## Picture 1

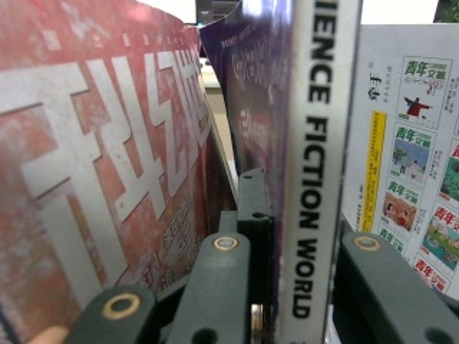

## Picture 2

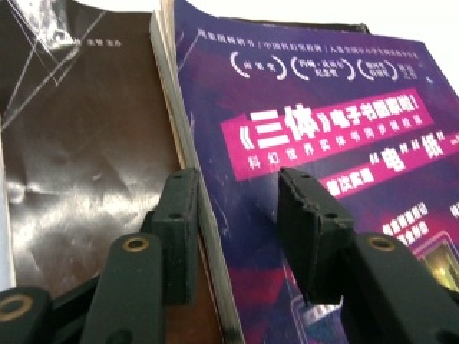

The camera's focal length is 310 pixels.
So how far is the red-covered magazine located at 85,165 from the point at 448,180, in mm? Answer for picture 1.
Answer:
About 168 mm apart.
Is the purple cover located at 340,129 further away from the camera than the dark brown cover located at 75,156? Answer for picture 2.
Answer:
Yes.
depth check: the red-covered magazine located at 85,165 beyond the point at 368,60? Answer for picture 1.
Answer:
No.
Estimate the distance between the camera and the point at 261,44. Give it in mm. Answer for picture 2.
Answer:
Estimated at 148 mm.
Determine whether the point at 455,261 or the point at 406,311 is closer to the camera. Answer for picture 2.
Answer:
The closer one is the point at 406,311.
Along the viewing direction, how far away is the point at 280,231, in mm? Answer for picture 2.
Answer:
Approximately 97 mm.
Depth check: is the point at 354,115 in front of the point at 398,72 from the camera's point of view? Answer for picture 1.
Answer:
No.
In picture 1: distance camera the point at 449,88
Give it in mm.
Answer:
About 140 mm from the camera.
